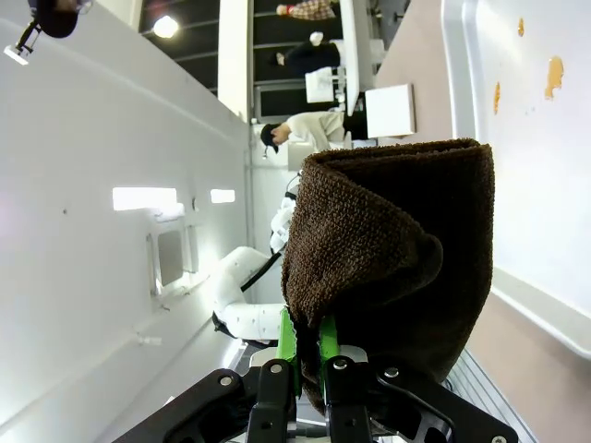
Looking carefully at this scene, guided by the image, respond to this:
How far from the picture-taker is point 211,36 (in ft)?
15.702

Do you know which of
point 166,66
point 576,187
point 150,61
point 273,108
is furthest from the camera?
point 273,108

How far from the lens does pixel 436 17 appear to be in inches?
16.86

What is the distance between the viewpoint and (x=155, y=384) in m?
2.641

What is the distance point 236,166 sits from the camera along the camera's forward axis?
5.351 metres

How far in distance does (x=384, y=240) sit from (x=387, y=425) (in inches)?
2.42

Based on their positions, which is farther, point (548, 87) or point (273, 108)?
point (273, 108)

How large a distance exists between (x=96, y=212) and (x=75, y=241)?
31.1 centimetres

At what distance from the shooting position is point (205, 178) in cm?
411.9

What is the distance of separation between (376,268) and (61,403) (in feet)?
7.507

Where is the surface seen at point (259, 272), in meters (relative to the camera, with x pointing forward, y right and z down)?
(1.154, -0.121, 0.154)

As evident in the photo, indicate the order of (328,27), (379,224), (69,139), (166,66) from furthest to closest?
(328,27) > (166,66) > (69,139) > (379,224)

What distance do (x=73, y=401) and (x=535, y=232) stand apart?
241.0 centimetres

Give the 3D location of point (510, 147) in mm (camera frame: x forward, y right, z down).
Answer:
(282, 217, -82)

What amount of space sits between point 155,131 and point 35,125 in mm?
1503

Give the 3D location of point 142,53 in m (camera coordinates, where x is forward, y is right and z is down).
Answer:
(2.577, -1.399, -1.604)

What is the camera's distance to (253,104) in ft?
18.970

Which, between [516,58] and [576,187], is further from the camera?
[516,58]

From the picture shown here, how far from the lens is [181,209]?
11.345 feet

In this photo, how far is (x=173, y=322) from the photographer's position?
3.125 m

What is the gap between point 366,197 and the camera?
0.109 meters

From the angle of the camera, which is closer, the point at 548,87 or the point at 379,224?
the point at 379,224

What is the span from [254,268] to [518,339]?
963 millimetres
